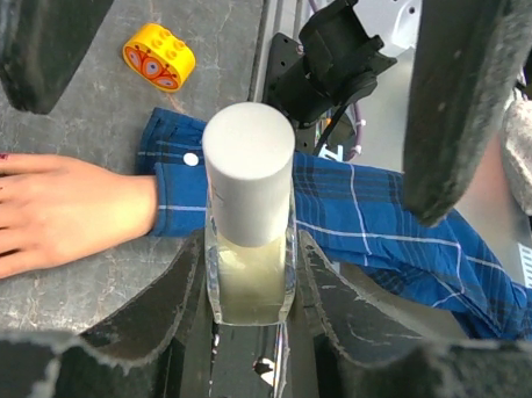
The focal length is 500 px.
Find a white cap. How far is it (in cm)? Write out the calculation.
Position in the image: (246, 142)
Opposite edges: (208, 174), (290, 174)
Apparent size = 290 − 208 = 82 px
Physical size ≈ 1.4 cm
Depth = focal length × physical size ÷ apparent size = 500 × 1.4 ÷ 82 = 8.5 cm
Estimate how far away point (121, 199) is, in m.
0.374
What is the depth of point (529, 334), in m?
0.568
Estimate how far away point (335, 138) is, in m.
0.602
